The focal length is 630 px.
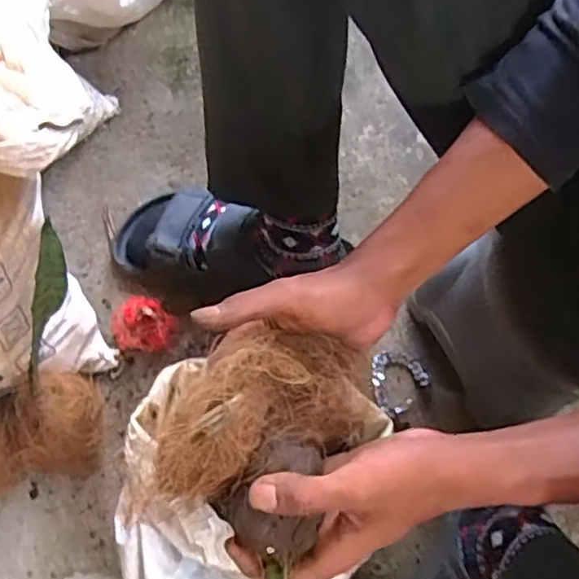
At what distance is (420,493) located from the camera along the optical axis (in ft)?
1.24

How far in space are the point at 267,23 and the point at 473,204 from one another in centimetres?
18.7

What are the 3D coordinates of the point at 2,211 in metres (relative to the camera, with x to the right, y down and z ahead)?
(-0.247, -0.067, 0.525)

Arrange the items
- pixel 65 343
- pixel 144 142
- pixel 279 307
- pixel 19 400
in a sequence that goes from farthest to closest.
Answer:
pixel 144 142 → pixel 65 343 → pixel 19 400 → pixel 279 307

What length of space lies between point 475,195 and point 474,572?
12.90 inches

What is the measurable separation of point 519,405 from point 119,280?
418mm

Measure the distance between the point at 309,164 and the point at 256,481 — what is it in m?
0.28

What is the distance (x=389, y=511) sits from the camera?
1.241ft

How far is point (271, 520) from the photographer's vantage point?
15.06 inches

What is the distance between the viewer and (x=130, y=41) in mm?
781

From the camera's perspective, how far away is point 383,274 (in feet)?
1.36

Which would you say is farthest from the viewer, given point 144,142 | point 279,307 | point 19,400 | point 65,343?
point 144,142

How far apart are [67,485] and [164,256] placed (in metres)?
0.25

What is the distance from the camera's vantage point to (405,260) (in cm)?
41.6

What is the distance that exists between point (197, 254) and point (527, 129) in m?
0.36

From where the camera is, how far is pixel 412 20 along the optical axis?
419 millimetres

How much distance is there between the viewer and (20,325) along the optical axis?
570 millimetres

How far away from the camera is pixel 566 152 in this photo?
1.349ft

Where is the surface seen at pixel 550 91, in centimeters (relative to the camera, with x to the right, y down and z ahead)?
(16.0, -12.2, 39.2)

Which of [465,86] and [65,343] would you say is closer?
[465,86]

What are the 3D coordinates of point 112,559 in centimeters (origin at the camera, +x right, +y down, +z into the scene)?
(-17.2, 25.8, 63.1)

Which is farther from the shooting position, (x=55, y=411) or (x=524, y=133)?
(x=55, y=411)

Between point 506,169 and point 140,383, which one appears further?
point 140,383
